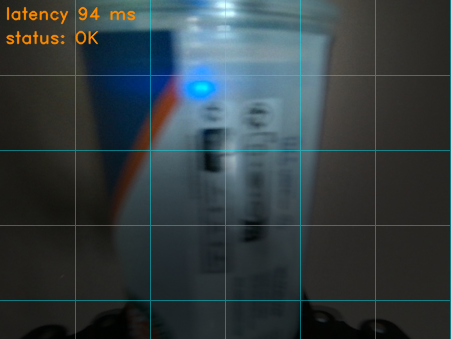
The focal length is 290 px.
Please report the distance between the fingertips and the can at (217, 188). 10.3cm
